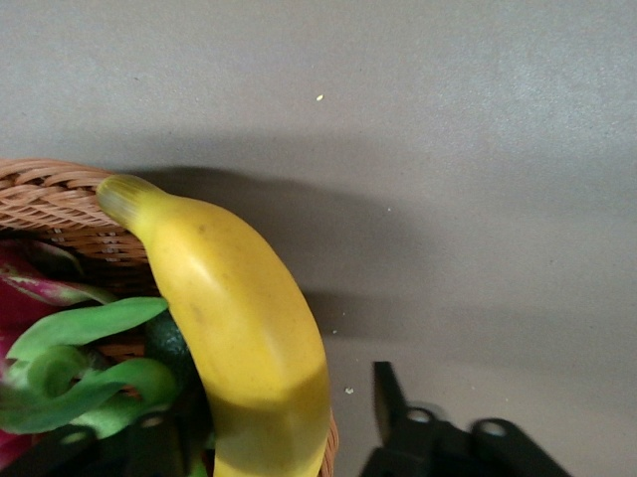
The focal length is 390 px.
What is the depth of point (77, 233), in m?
0.22
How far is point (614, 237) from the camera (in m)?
0.19
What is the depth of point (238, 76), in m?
0.20
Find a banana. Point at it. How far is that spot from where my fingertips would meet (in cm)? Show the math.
Where the fingertips would meet: pixel (295, 380), depth ~ 16.4 cm
Banana: pixel (240, 310), depth ~ 11.3 cm
Ahead = object depth - fingertip depth = 11.3 - 16.4 = -5.1 cm
Right of the fingertips ~ -1.3 cm
Down from the fingertips ~ -3.9 cm
Straight-line distance = sqrt(ahead**2 + right**2 + down**2) = sqrt((-5.1)**2 + (-1.3)**2 + (-3.9)**2) = 6.6 cm
